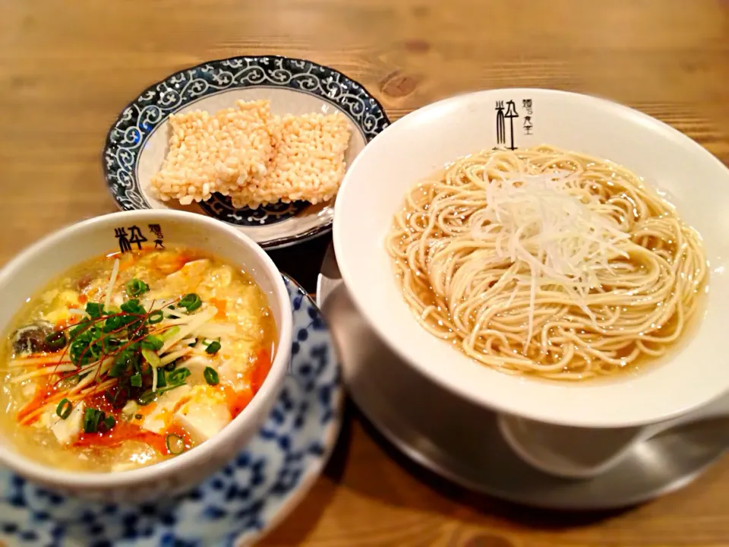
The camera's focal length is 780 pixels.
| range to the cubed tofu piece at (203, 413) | 28.0 cm |
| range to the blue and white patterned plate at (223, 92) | 45.1 cm |
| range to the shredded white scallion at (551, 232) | 35.2 cm |
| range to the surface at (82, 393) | 28.5 cm |
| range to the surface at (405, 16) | 55.4 cm |
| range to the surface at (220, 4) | 56.0 cm |
